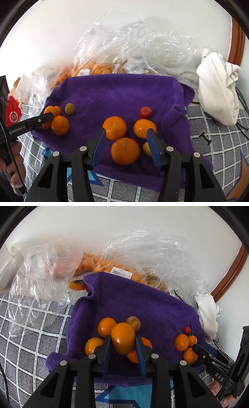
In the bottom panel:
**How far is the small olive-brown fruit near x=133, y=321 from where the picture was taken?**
16.4 cm

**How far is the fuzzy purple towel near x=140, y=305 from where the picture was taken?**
22.6 cm

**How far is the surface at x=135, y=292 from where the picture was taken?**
22.7 cm

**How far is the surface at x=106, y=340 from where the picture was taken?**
10.2 cm

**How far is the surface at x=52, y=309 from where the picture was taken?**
14.1 cm

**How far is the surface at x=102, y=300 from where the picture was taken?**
19.3 cm

